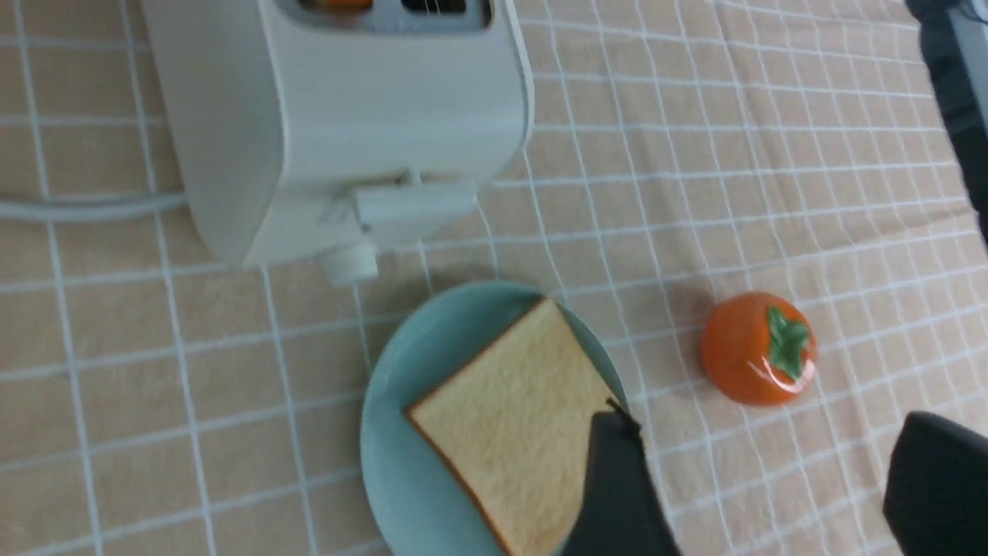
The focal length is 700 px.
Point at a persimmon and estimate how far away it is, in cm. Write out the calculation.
Location: (756, 338)
Opposite edges: (758, 292), (758, 405)
Apparent size = 405 - 292 = 113 px
True size ≈ 7.9 cm
Distance = focal length * true size / apparent size = 700 * 7.9 / 113 = 48.9 cm
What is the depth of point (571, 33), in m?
0.521
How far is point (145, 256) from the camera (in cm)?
35.5
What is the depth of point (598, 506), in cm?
8.4
